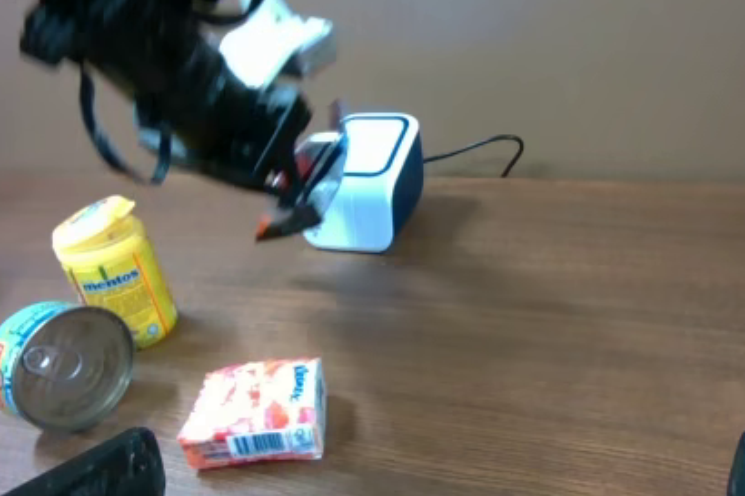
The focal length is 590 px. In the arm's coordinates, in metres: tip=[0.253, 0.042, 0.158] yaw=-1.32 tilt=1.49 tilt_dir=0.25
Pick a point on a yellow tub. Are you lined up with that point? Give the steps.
Yellow tub: at (113, 271)
Where the gripper would land if it went straight down: below the picture
Offset right in the picture ≈ -0.231 m
Offset up in the picture ≈ 0.260 m
Picture right, in the arm's axes = (cos(yaw), sin(yaw)) = (cos(-1.32), sin(-1.32)) = (0.248, -0.969)
Picture up, in the arm's axes = (-sin(yaw), cos(yaw)) = (0.969, 0.248)
Move = offset right · picture right + offset up · picture up = -0.231 · (0.248, -0.969) + 0.260 · (0.969, 0.248) = (0.195, 0.288) m
Goal = tip + move = (0.253, 0.042) + (0.195, 0.288) = (0.448, 0.330) m
Distance to move = √(0.195² + 0.288²) = 0.348 m
Lined up (within 0.02 m)? 0.348 ≥ 0.02, so no
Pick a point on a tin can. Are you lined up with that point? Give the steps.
Tin can: at (59, 362)
Where the gripper would land if it went straight down: below the picture
Offset right in the picture ≈ -0.236 m
Offset up in the picture ≈ 0.194 m
Picture right, in the arm's axes = (cos(yaw), sin(yaw)) = (cos(-1.32), sin(-1.32)) = (0.248, -0.969)
Picture up, in the arm's axes = (-sin(yaw), cos(yaw)) = (0.969, 0.248)
Move = offset right · picture right + offset up · picture up = -0.236 · (0.248, -0.969) + 0.194 · (0.969, 0.248) = (0.129, 0.277) m
Goal = tip + move = (0.253, 0.042) + (0.129, 0.277) = (0.382, 0.319) m
Distance to move = √(0.129² + 0.277²) = 0.306 m
Lined up (within 0.02 m)? 0.306 ≥ 0.02, so no
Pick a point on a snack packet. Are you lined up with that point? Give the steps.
Snack packet: at (255, 411)
Where the gripper would land if it went straight down: below the picture
Offset right in the picture ≈ -0.116 m
Offset up in the picture ≈ 0.164 m
Picture right, in the arm's axes = (cos(yaw), sin(yaw)) = (cos(-1.32), sin(-1.32)) = (0.248, -0.969)
Picture up, in the arm's axes = (-sin(yaw), cos(yaw)) = (0.969, 0.248)
Move = offset right · picture right + offset up · picture up = -0.116 · (0.248, -0.969) + 0.164 · (0.969, 0.248) = (0.130, 0.153) m
Goal = tip + move = (0.253, 0.042) + (0.130, 0.153) = (0.383, 0.195) m
Distance to move = √(0.130² + 0.153²) = 0.201 m
Lined up (within 0.02 m)? 0.201 ≥ 0.02, so no
